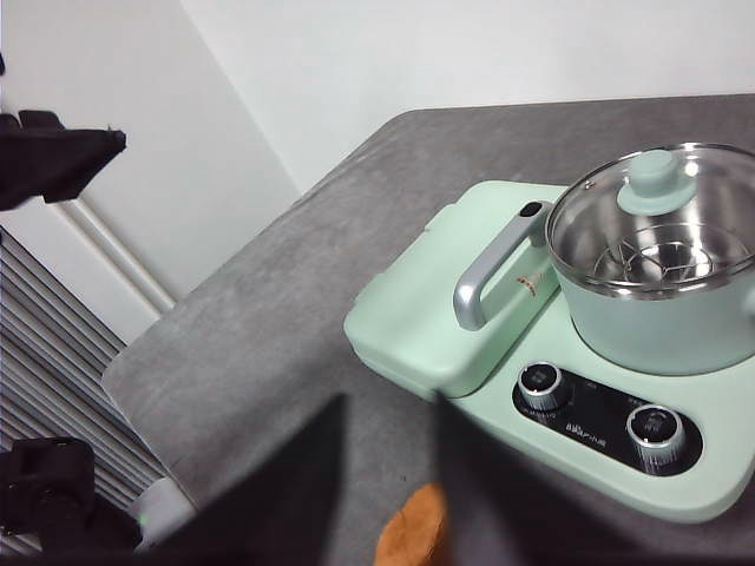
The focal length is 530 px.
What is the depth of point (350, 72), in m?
1.12
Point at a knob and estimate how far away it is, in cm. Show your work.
Location: (544, 389)
Edge pixels: (532, 363), (553, 409)
Size in pixels = √((553 - 532)² + (409 - 363)²) = 51 px
Real size ≈ 3.7 cm
Depth = focal length × real size / size in pixels = 530 × 3.7 / 51 = 38.5 cm
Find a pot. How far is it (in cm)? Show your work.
Location: (649, 238)
Edge pixels: (604, 165), (604, 356)
Size in pixels = 356 - 165 = 191 px
Real size ≈ 15.0 cm
Depth = focal length × real size / size in pixels = 530 × 15.0 / 191 = 41.6 cm
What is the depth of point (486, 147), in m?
0.86
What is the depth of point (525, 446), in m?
0.40
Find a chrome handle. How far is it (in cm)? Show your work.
Location: (527, 223)
Edge pixels: (458, 320), (546, 202)
Size in pixels = √((546 - 458)² + (320 - 202)²) = 147 px
Real size ≈ 13.2 cm
Depth = focal length × real size / size in pixels = 530 × 13.2 / 147 = 47.6 cm
